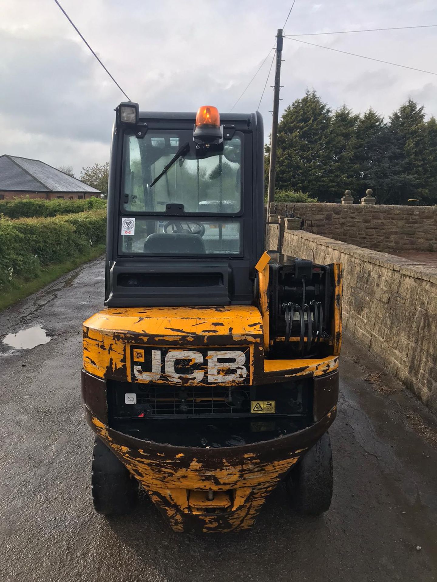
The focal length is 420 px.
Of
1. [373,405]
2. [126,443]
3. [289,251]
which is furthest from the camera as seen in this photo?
[289,251]

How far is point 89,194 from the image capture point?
2069 inches

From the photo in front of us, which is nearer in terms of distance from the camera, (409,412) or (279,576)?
(279,576)

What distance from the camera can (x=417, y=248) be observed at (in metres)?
15.8

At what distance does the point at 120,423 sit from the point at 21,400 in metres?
2.83

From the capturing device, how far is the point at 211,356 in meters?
2.31

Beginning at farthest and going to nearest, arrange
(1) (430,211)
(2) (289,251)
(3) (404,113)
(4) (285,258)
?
(3) (404,113) > (1) (430,211) > (2) (289,251) > (4) (285,258)

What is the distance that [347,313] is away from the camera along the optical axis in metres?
7.28

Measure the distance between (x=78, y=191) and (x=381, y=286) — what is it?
48955 millimetres

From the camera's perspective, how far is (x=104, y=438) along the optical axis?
2.52 metres

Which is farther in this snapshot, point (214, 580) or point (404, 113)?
point (404, 113)

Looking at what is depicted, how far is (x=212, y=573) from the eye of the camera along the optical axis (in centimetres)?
254

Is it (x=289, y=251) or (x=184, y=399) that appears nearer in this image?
(x=184, y=399)

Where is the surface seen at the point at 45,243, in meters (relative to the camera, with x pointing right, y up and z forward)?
(-5.51, 1.52, 13.41)

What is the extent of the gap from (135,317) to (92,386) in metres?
0.47

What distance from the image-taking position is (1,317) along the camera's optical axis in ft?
27.6

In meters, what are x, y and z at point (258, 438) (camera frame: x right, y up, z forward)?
(0.23, -0.86, 2.48)

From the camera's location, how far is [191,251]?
3.15m

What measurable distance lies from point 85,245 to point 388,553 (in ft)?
54.7

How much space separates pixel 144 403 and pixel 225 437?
20.8 inches

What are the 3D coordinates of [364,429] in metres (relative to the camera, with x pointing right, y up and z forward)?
(1.47, -1.40, 4.25)

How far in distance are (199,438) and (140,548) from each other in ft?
3.06

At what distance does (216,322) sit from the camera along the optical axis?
7.99ft
